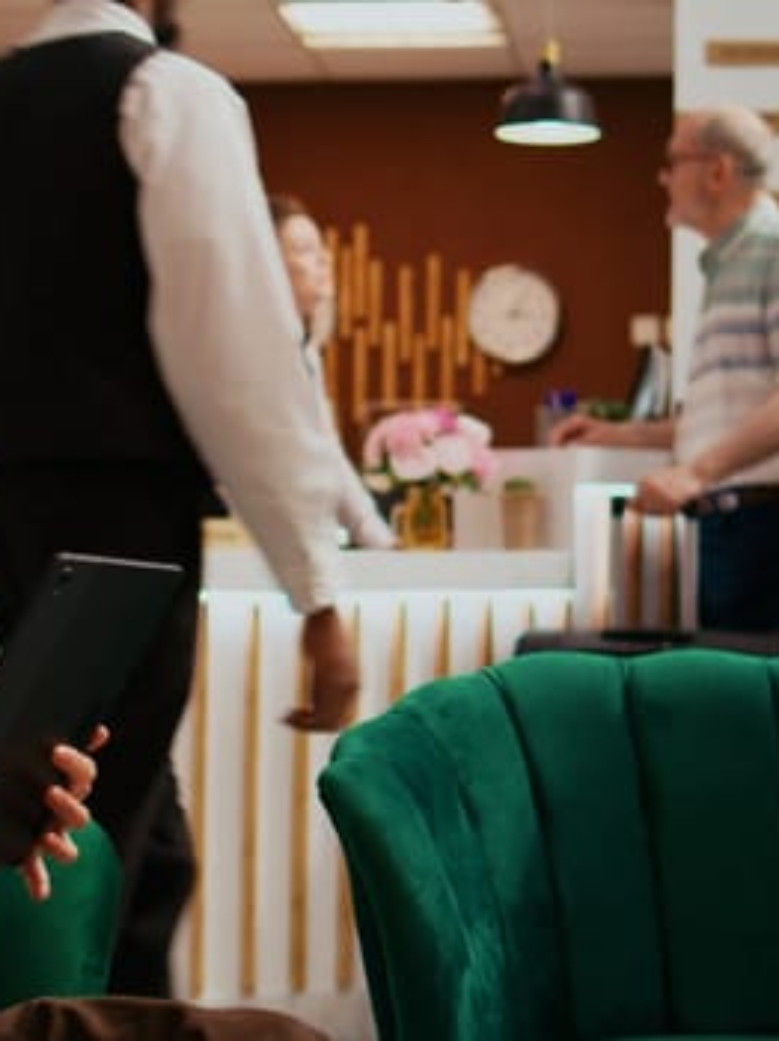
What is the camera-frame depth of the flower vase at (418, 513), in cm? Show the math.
Edge pixels: (423, 483), (423, 549)
Actual size parallel to the image plane: about 13.8 cm
Size in pixels = 549 - 483 = 66 px
Focal length: about 2480 px
Depth = focal length * actual size / size in pixels = 2480 * 13.8 / 66 = 518.5 cm
